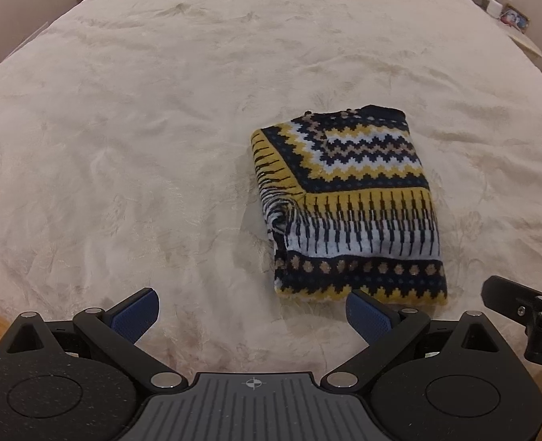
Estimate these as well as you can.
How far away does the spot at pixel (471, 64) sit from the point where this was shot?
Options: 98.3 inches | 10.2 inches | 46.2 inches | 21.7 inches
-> 21.7 inches
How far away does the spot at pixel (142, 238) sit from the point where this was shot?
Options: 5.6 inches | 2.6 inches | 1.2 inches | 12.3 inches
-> 12.3 inches
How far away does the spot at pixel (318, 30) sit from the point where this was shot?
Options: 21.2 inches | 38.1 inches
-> 21.2 inches
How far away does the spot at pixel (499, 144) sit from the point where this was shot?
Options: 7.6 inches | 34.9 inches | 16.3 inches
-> 16.3 inches
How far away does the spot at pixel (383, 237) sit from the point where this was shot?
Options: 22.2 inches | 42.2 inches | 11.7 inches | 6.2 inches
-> 11.7 inches
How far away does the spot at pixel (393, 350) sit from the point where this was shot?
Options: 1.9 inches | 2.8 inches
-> 2.8 inches
